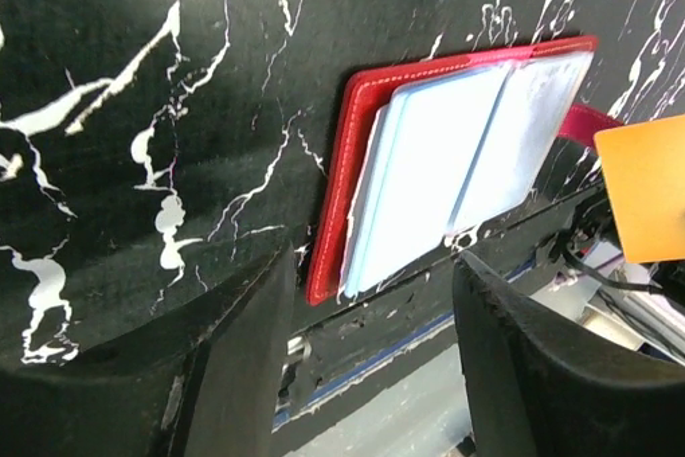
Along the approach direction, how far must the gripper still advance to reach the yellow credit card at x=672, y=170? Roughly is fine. around 0.06 metres
